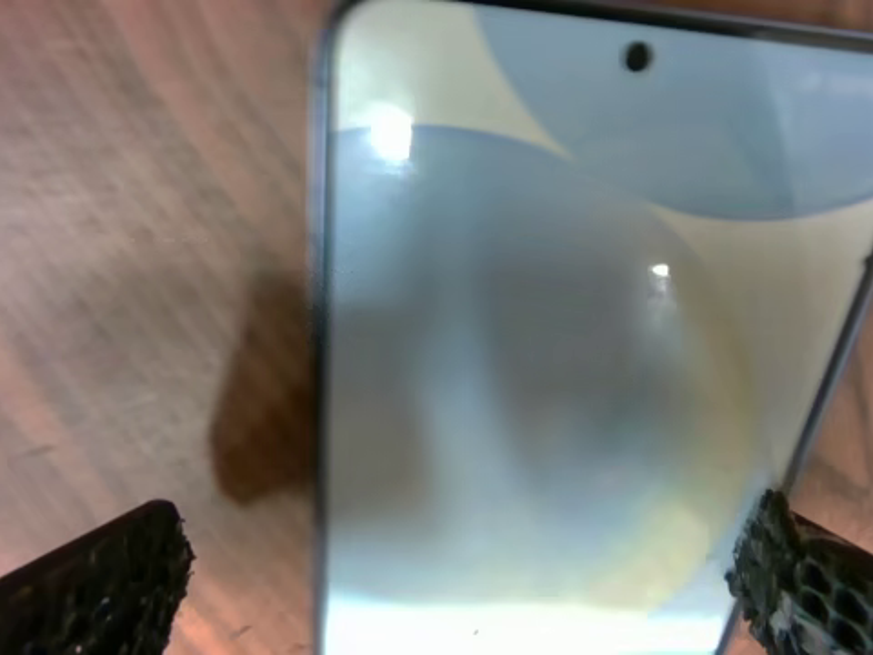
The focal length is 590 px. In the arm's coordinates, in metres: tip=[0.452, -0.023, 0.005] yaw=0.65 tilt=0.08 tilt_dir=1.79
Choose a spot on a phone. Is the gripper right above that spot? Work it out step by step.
Phone: pixel (615, 175)
Spot straight below the gripper: (468, 525)
Offset right in the picture ≈ 0.019 m
Offset up in the picture ≈ 0.057 m
Picture right, in the arm's axes = (cos(yaw), sin(yaw)) = (cos(0.65), sin(0.65)) = (0.796, 0.605)
Picture up, in the arm's axes = (-sin(yaw), cos(yaw)) = (-0.605, 0.796)
Move = offset right × picture right + offset up × picture up = 0.019 × (0.796, 0.605) + 0.057 × (-0.605, 0.796) = (-0.019, 0.057) m
New position = tip + move = (0.452, -0.023) + (-0.019, 0.057) = (0.433, 0.034) m
Distance to move = √((-0.019)² + 0.057²) = 0.060 m
Lined up (within 0.02 m)? 0.060 ≥ 0.02, so no
